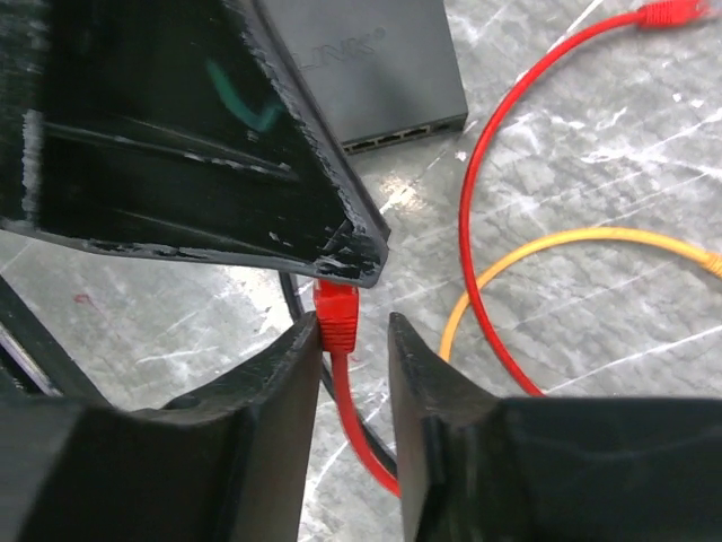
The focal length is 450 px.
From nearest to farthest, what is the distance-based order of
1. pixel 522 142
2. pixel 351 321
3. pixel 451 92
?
pixel 351 321 < pixel 451 92 < pixel 522 142

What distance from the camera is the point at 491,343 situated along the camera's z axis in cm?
24.1

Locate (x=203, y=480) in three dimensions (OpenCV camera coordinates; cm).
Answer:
(-2.0, 2.6, 5.4)

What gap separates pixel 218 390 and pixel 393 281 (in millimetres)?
178

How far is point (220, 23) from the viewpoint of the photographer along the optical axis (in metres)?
0.085

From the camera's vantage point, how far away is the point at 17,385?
0.892ft

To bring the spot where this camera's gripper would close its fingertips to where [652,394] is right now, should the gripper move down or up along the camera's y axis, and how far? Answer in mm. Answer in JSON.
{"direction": "down", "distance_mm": 50}

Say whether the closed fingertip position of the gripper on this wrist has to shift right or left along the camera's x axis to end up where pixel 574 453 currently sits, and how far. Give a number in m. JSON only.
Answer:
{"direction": "right", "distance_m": 0.020}

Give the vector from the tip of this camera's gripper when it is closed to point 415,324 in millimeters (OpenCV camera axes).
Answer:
(32, 13, 103)

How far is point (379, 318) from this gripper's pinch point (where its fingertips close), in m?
0.106

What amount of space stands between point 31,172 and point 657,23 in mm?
287

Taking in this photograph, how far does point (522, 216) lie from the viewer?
24.8cm

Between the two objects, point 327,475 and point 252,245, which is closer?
point 252,245

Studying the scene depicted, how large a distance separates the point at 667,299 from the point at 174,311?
0.282m

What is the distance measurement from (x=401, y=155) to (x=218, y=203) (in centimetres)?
16.9

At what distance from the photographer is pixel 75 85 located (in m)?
0.081

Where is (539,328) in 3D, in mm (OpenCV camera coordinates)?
(95, 33, 246)

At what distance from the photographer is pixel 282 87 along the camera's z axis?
0.302 ft

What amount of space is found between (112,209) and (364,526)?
23.0cm

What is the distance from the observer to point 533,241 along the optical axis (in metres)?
0.244

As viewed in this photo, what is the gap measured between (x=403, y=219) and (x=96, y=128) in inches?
7.24

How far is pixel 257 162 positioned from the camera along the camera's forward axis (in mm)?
101

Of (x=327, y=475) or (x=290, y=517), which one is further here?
(x=327, y=475)

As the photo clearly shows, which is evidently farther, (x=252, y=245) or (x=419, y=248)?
(x=419, y=248)

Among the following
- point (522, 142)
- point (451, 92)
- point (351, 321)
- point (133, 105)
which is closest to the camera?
point (133, 105)

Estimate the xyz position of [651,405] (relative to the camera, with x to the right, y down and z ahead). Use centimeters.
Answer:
(2.1, 1.0, 3.3)

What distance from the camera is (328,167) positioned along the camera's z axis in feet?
0.342
